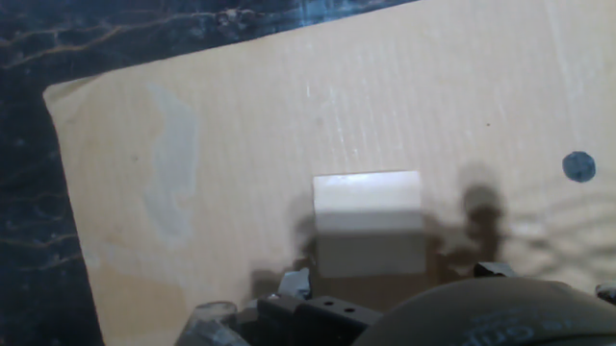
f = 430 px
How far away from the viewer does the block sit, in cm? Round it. 24 centimeters.
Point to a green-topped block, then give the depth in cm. Green-topped block not visible.
